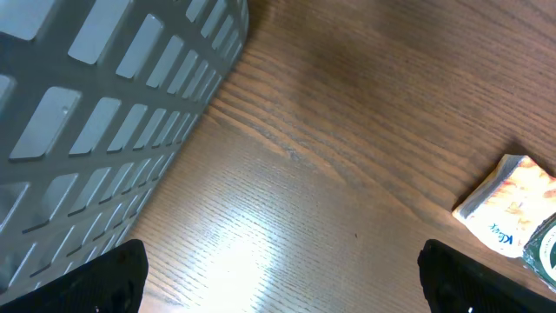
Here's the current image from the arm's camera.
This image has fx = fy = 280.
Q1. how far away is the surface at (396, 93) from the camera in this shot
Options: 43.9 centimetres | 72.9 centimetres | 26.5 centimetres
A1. 26.5 centimetres

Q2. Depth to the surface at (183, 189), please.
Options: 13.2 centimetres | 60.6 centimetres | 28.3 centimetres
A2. 28.3 centimetres

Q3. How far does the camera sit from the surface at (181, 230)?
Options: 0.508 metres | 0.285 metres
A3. 0.285 metres

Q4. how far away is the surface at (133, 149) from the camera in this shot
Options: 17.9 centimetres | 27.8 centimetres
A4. 17.9 centimetres

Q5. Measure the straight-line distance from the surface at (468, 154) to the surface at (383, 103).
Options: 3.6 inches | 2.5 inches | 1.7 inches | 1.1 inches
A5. 3.6 inches

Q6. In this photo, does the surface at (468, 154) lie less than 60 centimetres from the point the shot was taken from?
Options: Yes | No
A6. Yes

